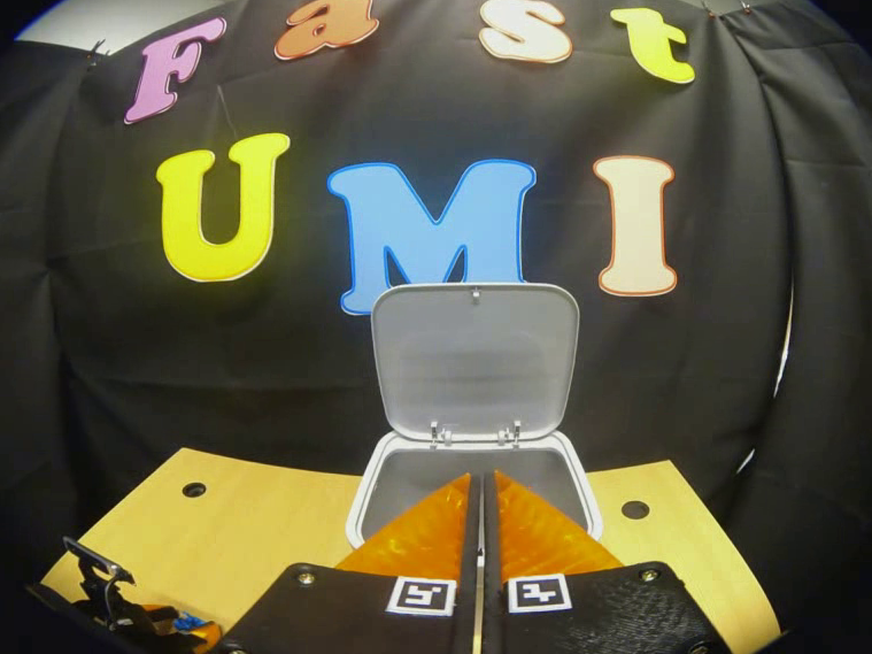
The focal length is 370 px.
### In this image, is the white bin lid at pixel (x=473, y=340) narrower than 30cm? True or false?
True.

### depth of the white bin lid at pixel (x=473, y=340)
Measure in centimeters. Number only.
34.6

